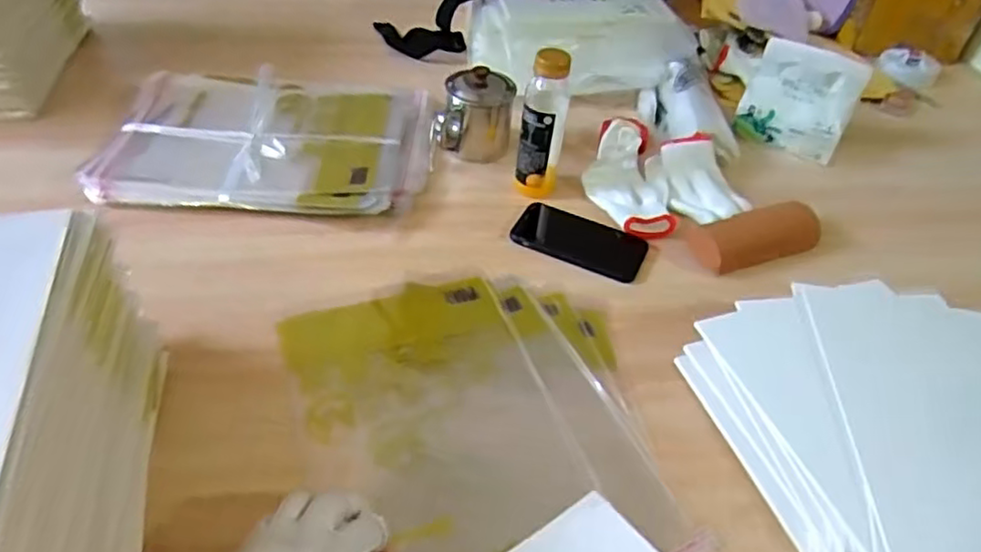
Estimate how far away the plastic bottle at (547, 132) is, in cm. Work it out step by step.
Edges: (553, 47), (532, 197)
True span ≈ 17.8 cm
Span in pixels = √((553 - 532)² + (197 - 47)²) = 151 px
Focal length ≈ 660 px
Distance from the camera = focal length · true span / span in pixels = 660 · 17.8 / 151 = 77.8 cm
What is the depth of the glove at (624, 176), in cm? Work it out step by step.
Edges: (608, 118), (648, 239)
True span ≈ 16.0 cm
Span in pixels = √((648 - 608)² + (239 - 118)²) = 127 px
Distance from the camera = focal length · true span / span in pixels = 660 · 16.0 / 127 = 83.1 cm
